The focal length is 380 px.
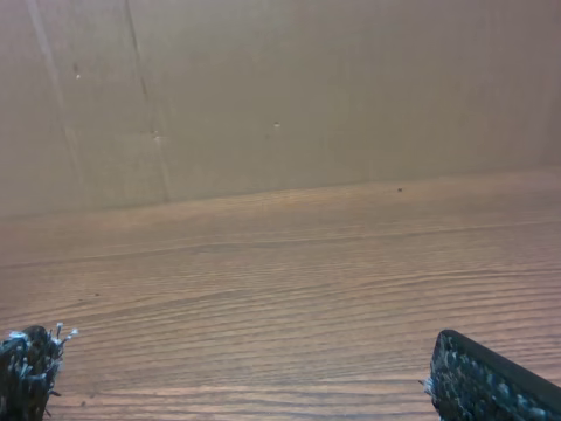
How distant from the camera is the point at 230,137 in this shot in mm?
597

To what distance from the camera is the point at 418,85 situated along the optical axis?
1.888 feet

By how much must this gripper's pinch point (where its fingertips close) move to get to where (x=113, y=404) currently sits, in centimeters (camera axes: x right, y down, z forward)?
(-12.5, 12.0, 19.6)

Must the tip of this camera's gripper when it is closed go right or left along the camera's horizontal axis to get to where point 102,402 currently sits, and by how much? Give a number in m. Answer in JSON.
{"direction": "left", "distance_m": 0.135}

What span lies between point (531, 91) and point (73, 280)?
2.267 ft

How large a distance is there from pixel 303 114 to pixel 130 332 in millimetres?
394

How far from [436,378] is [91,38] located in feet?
1.99

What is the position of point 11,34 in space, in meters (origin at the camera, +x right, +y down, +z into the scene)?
(-0.395, -0.259, 0.519)

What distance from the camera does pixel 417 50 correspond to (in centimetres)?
55.3

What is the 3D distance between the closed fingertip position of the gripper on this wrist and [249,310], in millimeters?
293

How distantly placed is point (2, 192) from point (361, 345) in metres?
0.64

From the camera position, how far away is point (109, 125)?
1.907 feet

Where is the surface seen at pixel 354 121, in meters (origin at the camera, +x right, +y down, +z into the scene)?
(0.113, -0.138, 0.594)

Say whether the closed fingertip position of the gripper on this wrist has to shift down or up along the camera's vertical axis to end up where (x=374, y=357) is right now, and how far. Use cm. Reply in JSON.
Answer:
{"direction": "down", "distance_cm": 8.6}

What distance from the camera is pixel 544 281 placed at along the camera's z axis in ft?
1.27

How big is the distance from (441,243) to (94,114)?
0.53 meters

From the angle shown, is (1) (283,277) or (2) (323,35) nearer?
(1) (283,277)

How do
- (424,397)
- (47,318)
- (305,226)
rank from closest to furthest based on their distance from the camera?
(424,397) < (47,318) < (305,226)

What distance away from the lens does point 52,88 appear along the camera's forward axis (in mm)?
553

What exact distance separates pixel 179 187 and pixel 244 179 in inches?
4.41

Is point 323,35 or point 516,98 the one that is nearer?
point 323,35

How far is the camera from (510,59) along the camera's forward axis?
1.850ft

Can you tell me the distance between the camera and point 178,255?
48.2 cm

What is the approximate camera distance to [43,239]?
1.818 ft

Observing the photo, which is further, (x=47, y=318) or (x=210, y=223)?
(x=210, y=223)

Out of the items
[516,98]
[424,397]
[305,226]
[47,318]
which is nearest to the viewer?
[424,397]

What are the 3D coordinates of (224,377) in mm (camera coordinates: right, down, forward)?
(-46, 137, 308)
